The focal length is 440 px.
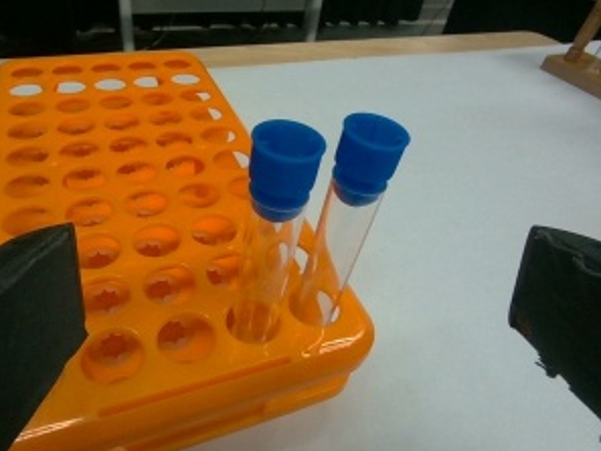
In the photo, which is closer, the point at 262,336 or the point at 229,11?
the point at 262,336

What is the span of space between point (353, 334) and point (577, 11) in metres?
1.367

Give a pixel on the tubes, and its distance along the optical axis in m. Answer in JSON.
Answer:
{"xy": [284, 176], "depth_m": 0.096}

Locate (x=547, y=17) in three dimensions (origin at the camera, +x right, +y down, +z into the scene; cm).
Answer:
(65.8, -56.1, 124.8)

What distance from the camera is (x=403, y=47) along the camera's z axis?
0.574 metres

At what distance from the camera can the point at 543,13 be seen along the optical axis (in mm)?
1254

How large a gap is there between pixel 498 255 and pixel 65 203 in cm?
23.3

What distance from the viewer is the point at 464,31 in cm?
147.3

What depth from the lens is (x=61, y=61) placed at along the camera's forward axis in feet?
0.857

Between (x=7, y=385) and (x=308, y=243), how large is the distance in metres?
0.126

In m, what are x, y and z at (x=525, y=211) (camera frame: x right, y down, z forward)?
(0.147, -0.009, 0.307)

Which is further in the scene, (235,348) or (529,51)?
(529,51)

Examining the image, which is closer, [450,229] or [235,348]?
[235,348]

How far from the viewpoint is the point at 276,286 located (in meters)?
0.126

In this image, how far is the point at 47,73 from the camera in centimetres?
24.7

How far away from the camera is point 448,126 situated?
38.1 cm

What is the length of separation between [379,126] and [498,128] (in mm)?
323

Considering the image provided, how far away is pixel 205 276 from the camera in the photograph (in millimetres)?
155
